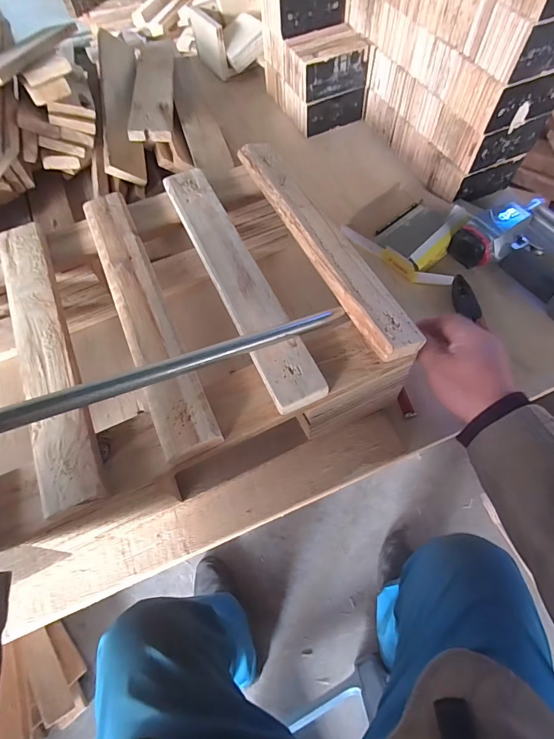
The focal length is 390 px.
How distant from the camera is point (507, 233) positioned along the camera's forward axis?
54.5 centimetres

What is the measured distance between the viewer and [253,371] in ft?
1.239

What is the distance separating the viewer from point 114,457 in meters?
0.341

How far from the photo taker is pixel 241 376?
377mm

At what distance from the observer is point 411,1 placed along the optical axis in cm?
55.4

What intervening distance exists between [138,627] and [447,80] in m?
0.841

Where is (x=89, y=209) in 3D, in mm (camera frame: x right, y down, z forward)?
(-233, -199, 485)

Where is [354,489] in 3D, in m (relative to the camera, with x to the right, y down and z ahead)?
(0.216, 0.336, 1.090)

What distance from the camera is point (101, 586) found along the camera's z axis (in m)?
0.402

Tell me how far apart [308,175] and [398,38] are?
0.759ft

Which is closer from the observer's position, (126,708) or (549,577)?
(549,577)

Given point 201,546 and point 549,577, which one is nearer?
point 549,577

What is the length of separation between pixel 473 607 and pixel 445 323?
36.3cm

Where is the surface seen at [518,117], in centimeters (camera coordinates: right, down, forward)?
(33.0, -34.4, 53.2)

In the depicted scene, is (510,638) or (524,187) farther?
(524,187)

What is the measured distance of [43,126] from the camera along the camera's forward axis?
22.43 inches

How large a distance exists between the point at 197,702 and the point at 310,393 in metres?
0.405

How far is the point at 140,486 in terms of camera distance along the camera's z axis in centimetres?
33.4

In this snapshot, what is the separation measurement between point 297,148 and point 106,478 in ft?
2.211

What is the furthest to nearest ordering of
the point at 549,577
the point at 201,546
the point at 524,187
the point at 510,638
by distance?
the point at 524,187, the point at 510,638, the point at 201,546, the point at 549,577

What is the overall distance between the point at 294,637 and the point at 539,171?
1296 millimetres

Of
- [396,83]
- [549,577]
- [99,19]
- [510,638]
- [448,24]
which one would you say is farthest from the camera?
[99,19]

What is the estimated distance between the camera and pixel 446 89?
1.833ft
